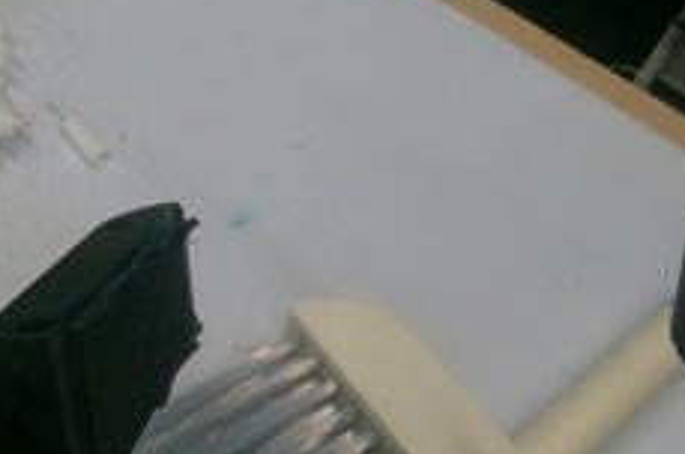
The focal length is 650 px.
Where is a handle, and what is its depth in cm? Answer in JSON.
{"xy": [575, 425], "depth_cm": 23.3}
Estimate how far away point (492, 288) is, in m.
0.27
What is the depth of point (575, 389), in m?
0.25
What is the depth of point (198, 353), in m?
0.21
